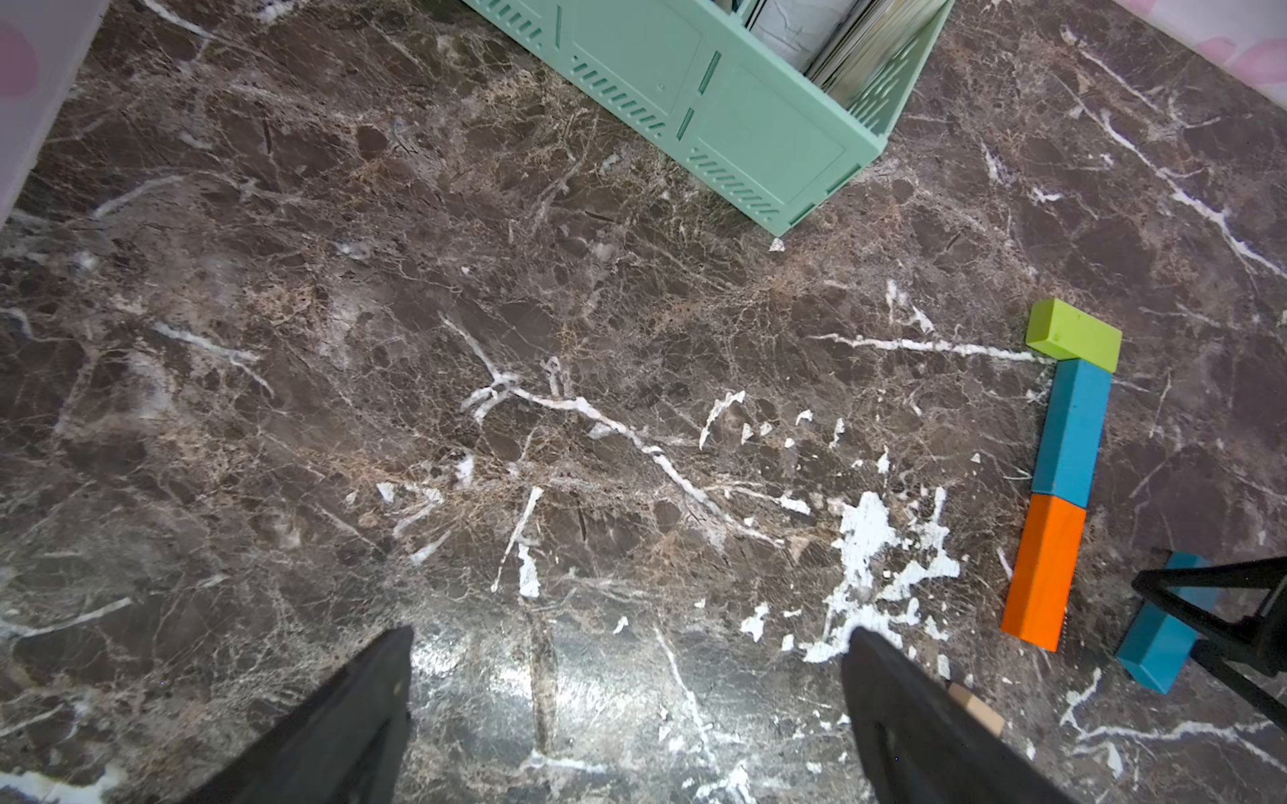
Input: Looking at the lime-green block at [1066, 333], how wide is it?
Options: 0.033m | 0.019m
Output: 0.033m
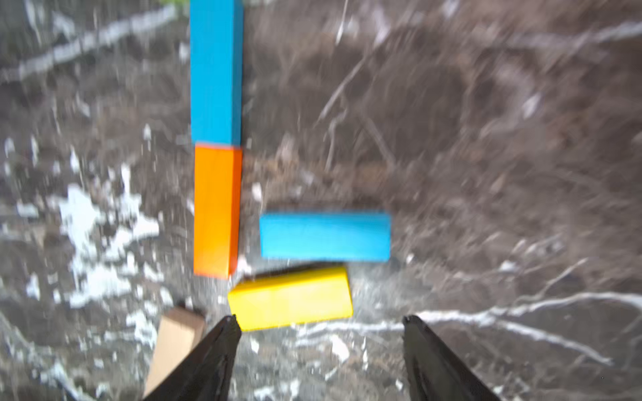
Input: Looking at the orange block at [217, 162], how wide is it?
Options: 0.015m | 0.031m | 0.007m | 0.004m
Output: 0.031m
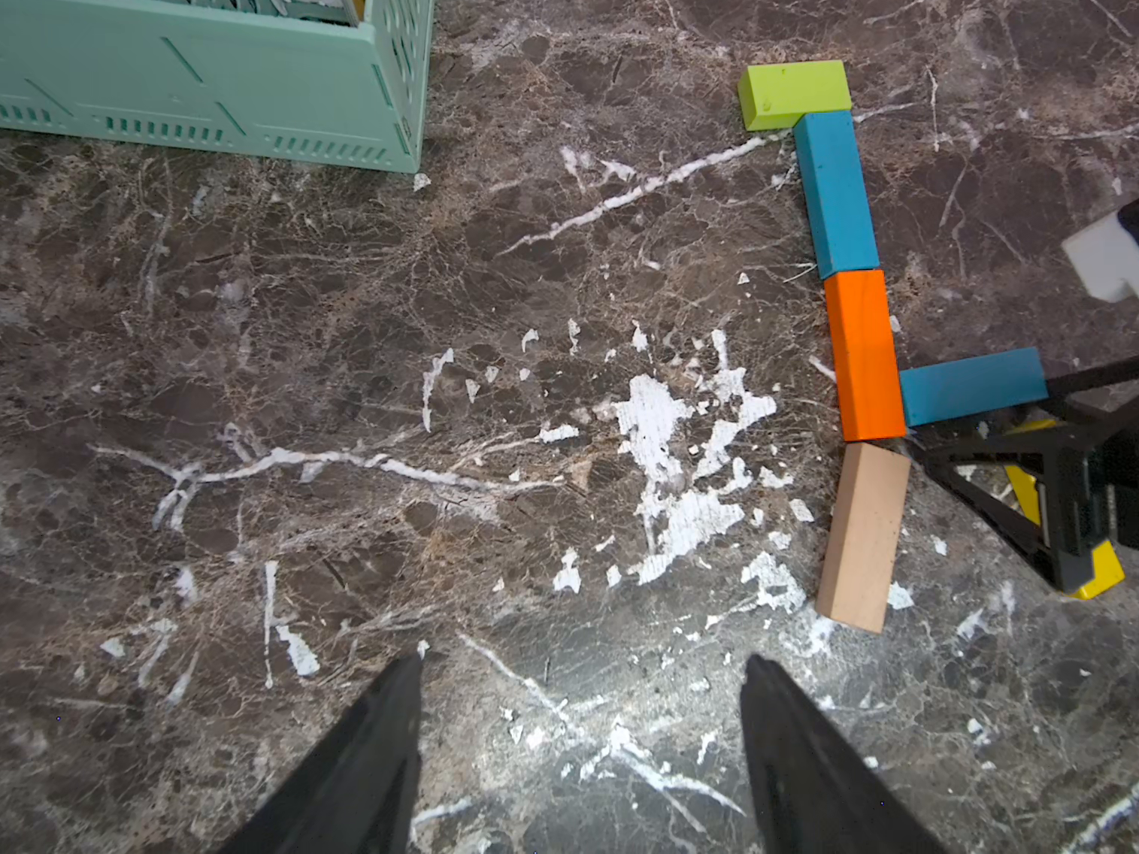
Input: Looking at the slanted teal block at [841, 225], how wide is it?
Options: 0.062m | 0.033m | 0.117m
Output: 0.033m
